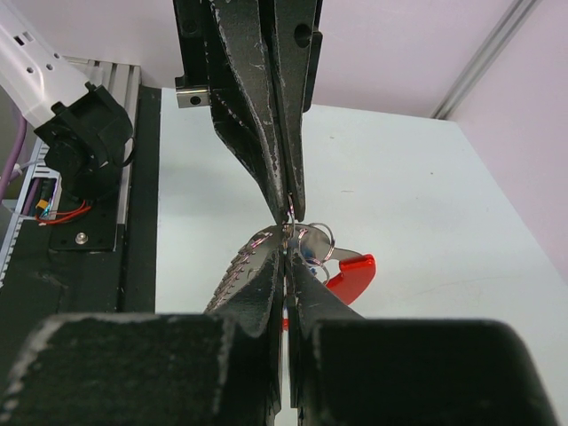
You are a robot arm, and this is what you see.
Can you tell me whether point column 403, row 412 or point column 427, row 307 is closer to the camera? point column 403, row 412
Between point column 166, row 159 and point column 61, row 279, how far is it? approximately 0.238 meters
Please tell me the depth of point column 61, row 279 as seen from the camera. approximately 0.397 meters
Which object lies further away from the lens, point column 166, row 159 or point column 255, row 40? point column 166, row 159
